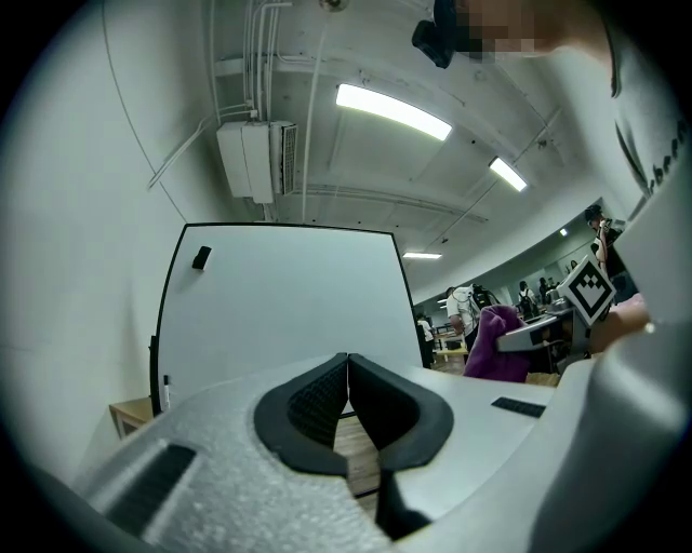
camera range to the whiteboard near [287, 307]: 2.1 feet
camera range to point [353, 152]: 6.6 feet
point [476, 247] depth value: 12.7 feet
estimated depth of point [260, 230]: 2.5 feet
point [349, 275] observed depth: 2.6 feet
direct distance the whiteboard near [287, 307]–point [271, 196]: 5.9 feet
